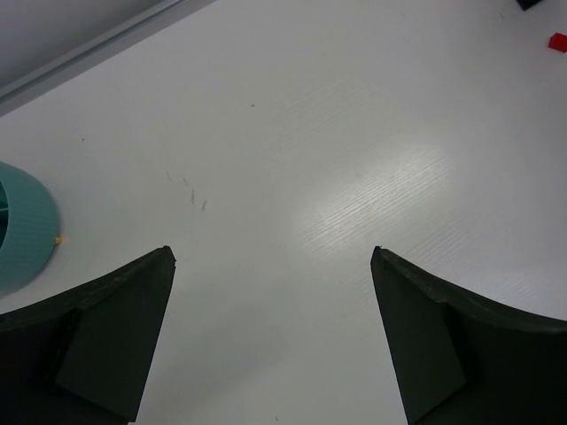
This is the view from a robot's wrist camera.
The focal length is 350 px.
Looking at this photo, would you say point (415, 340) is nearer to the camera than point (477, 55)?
Yes

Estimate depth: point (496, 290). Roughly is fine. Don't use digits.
Sixteen inches

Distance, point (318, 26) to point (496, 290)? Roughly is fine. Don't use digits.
Sixteen inches

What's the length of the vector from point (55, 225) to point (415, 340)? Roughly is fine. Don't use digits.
Sixteen inches

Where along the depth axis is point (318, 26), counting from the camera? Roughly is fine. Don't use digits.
Eighteen inches

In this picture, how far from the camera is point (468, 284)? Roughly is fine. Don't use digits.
Sixteen inches

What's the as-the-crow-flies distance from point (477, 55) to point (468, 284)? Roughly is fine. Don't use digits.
Twelve inches

